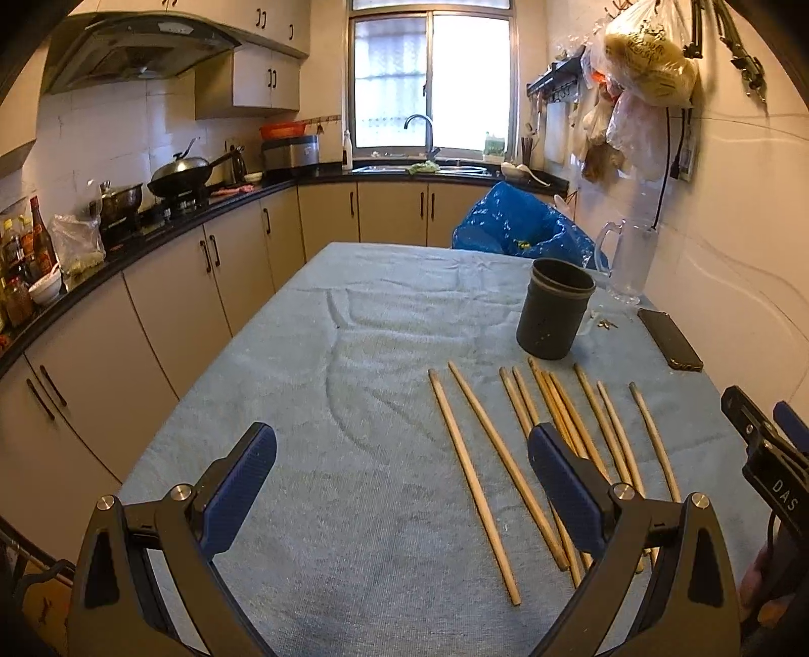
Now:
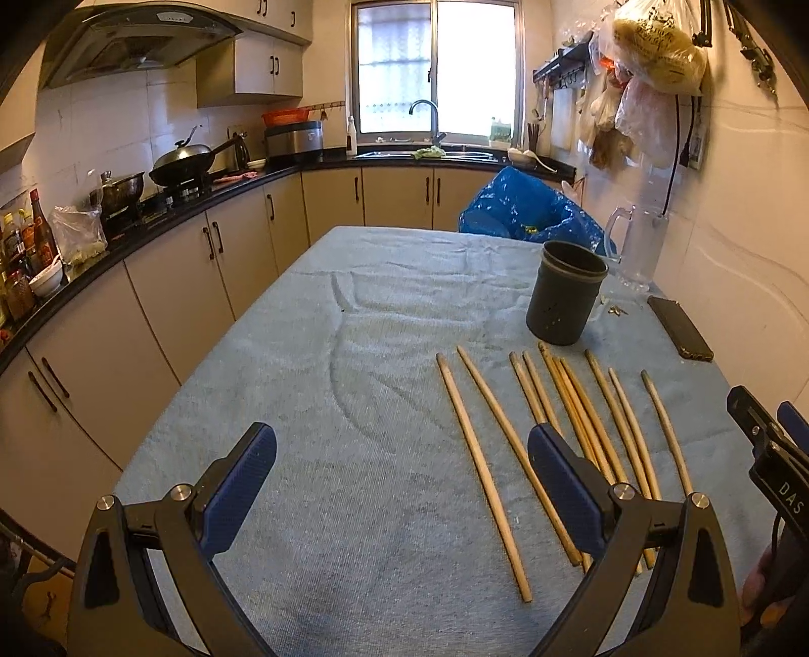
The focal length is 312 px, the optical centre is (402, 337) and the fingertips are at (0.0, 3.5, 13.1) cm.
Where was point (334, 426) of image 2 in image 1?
[331, 439]
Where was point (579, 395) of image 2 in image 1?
[567, 408]
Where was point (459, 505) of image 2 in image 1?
[450, 513]
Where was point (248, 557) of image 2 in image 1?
[248, 562]
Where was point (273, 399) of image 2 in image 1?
[271, 412]
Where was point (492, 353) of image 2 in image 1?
[482, 368]
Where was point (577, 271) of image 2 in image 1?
[565, 288]
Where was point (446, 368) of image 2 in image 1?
[438, 383]
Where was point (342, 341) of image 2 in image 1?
[337, 357]
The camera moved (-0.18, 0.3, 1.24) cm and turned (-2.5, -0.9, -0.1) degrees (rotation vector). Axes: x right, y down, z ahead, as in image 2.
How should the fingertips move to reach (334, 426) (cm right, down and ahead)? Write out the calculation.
Match in image 1: (331, 439)
Lens distortion: small
Without the rotation = (331, 439) rotated by (2.5, 0.9, 0.1) degrees = (337, 424)
Disparity in x = 337 - 334 = 3 px, too small to triangulate
Depth ≈ 24.7 cm
Right of the camera ≈ -5.6 cm
Down from the camera ≈ 7.4 cm
From the fingertips = (right, down, depth) - fingertips = (-5.6, 7.4, 24.7) - (0.0, 3.5, 13.1) = (-5.6, 3.9, 11.6) cm
Between the fingers? no
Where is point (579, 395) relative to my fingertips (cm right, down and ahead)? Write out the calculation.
Match in image 1: (567, 408)
Lens distortion: too large to triangulate
Depth ≈ 26.9 cm
Right of the camera ≈ 17.4 cm
Down from the camera ≈ 5.8 cm
From the fingertips = (right, down, depth) - fingertips = (17.4, 5.8, 26.9) - (0.0, 3.5, 13.1) = (17.4, 2.3, 13.8) cm
Between the fingers? no
